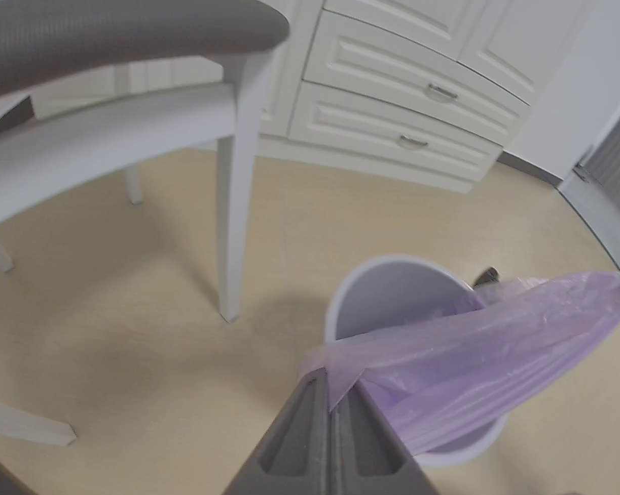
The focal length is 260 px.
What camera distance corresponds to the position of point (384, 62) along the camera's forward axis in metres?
0.570

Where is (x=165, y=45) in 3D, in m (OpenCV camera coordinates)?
(-0.067, -0.090, 0.091)

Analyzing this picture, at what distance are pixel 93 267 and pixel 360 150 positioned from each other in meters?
0.772

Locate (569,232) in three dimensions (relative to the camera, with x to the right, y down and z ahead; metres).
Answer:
(1.621, -0.083, 1.193)

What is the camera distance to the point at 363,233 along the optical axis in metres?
0.675

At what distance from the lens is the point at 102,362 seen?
0.335 meters

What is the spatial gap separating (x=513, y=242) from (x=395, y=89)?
753 millimetres

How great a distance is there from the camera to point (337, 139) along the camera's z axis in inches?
29.87

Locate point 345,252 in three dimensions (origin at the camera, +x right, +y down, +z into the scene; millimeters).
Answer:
(83, 12, 619)

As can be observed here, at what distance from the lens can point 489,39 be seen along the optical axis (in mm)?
505

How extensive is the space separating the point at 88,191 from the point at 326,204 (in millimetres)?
623

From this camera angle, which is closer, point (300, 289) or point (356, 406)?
point (356, 406)

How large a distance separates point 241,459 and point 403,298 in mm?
328

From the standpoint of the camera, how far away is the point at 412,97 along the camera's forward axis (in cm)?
65.2

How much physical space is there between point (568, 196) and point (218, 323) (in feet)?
9.266

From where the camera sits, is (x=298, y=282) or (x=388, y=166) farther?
(x=388, y=166)

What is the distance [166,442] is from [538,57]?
1.283 meters

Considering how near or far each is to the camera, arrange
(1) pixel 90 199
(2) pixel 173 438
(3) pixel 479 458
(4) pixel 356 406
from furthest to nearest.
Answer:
(1) pixel 90 199 > (3) pixel 479 458 > (2) pixel 173 438 > (4) pixel 356 406

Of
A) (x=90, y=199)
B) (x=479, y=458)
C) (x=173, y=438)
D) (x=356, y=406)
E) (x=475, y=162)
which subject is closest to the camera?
(x=356, y=406)

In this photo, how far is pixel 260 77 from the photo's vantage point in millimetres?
165

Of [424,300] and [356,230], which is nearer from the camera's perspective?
[424,300]

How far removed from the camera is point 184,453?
0.294 m

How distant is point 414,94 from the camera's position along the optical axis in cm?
64.2
